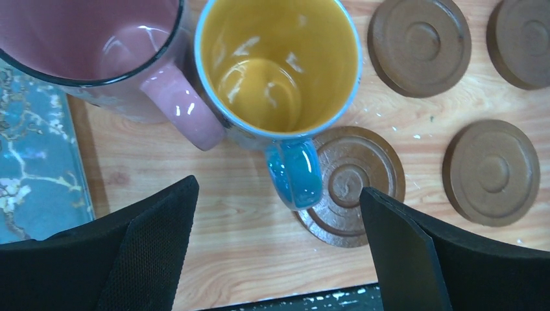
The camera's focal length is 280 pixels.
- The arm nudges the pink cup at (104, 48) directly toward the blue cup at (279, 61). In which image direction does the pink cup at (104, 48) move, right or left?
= right
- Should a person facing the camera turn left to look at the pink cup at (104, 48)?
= no
